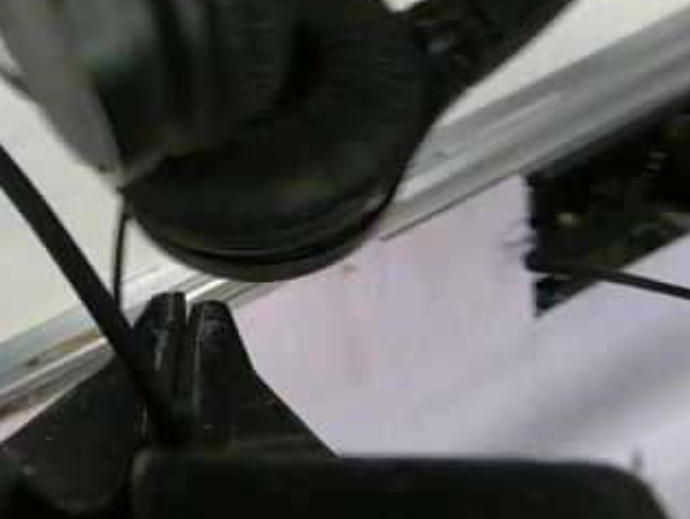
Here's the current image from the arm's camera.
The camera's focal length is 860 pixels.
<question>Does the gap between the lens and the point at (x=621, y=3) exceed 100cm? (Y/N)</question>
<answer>N</answer>
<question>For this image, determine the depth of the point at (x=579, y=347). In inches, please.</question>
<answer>23.7in</answer>
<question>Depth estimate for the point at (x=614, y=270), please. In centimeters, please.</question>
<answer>56.1cm</answer>
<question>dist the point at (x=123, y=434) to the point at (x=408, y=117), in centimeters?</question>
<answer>10.5cm</answer>
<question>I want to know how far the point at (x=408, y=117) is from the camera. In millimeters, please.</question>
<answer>173mm</answer>
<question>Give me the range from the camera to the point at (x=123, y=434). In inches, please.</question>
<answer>3.4in</answer>
